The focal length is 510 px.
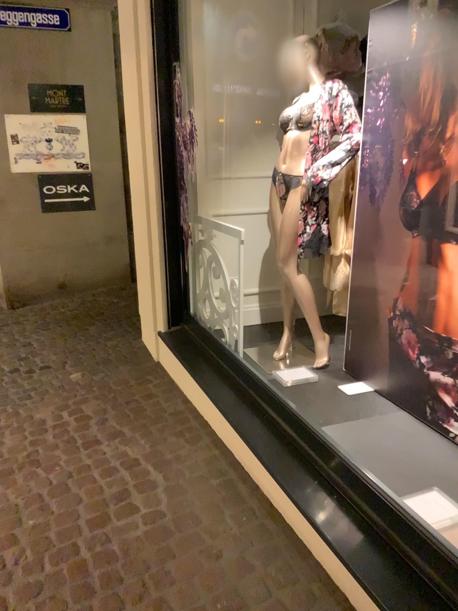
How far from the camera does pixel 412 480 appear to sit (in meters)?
2.18

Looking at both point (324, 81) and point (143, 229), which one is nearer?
point (324, 81)

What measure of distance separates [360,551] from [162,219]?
2.37 meters

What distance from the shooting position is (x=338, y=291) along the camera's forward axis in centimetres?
342

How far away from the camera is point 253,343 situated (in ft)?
12.9

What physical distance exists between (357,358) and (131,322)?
2.44 m

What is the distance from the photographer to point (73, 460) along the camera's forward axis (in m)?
2.46

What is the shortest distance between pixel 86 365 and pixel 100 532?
6.24 ft

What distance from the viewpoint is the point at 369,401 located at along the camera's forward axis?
2914 mm

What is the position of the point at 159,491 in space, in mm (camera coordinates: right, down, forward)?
(-291, 822, 2166)

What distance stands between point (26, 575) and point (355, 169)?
2351 millimetres

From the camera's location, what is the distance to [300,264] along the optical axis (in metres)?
3.43

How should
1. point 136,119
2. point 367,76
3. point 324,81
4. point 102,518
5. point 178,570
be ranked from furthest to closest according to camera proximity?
point 136,119
point 324,81
point 367,76
point 102,518
point 178,570

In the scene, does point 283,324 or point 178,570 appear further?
point 283,324

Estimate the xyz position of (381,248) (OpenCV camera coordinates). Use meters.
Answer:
(0.74, -0.24, 2.44)

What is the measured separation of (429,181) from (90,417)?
215 centimetres

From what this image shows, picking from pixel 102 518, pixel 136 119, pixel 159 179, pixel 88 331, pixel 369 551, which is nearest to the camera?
pixel 369 551

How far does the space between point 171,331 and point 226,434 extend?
1.11 metres

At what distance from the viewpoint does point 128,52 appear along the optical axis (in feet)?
11.3

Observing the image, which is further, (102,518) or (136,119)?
(136,119)

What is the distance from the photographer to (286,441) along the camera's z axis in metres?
2.07

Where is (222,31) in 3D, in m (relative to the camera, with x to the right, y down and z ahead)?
(-0.04, -1.61, 3.06)

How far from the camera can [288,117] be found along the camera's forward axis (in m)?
2.70
